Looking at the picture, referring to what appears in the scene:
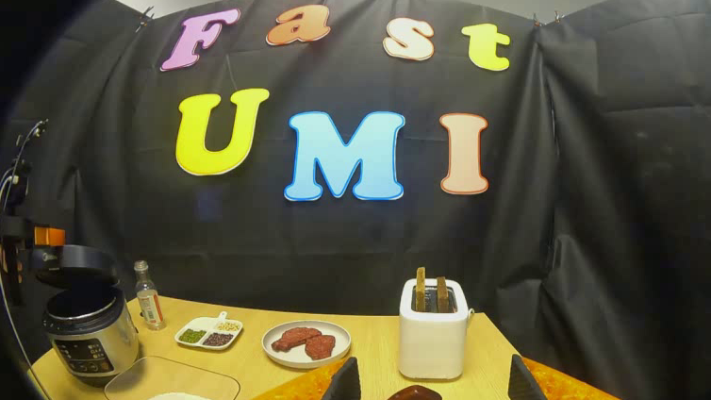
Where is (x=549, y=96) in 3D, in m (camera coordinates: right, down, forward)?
(0.699, -0.483, 0.930)

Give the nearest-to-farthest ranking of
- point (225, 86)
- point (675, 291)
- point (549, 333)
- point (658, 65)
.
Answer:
point (675, 291), point (658, 65), point (549, 333), point (225, 86)

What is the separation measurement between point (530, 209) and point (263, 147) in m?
0.91

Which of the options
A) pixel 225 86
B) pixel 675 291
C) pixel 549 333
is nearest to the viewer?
pixel 675 291

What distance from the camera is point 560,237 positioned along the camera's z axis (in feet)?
2.69

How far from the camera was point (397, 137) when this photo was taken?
95.5 centimetres

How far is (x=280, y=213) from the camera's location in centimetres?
92.4

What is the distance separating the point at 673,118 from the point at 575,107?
39.7 centimetres

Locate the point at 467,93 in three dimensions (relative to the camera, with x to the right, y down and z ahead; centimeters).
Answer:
(37.2, -44.4, 97.9)

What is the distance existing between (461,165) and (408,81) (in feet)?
1.26

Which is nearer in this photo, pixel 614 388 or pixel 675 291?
pixel 675 291

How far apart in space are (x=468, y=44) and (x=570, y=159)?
0.65 meters

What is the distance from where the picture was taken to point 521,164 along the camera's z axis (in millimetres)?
933

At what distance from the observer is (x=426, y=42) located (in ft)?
3.26

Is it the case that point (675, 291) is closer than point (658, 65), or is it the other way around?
point (675, 291)

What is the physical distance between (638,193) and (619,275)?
269 millimetres

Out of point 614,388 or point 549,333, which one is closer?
point 614,388

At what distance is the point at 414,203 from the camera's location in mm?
943

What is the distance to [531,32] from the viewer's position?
0.99 m

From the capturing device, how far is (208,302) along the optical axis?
891 mm

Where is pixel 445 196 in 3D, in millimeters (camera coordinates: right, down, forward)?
(288, -14, 949)

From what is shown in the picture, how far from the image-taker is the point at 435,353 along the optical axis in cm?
44.9

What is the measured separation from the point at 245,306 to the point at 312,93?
31.52 inches
